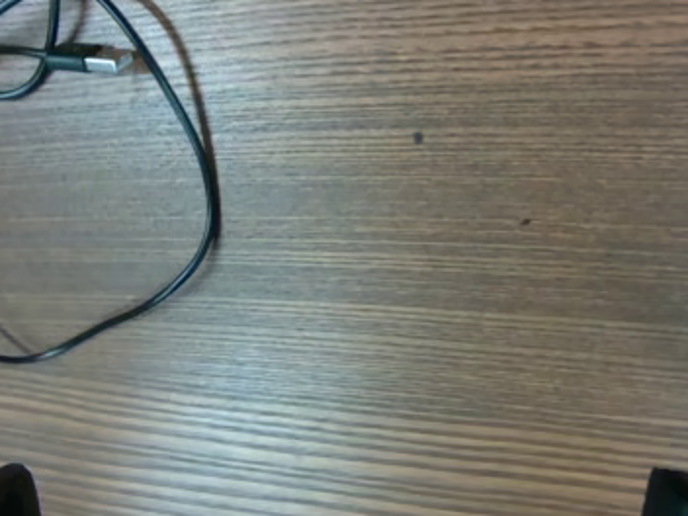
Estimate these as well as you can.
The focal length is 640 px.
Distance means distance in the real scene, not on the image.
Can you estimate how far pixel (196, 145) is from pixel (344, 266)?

about 7.2 cm

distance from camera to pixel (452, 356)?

about 23.5 cm

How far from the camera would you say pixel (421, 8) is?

about 20.4 cm

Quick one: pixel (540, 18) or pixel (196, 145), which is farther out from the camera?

pixel (196, 145)

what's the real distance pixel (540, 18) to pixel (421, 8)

about 3.7 cm

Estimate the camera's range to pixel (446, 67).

about 20.7 cm

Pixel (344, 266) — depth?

about 23.7 cm

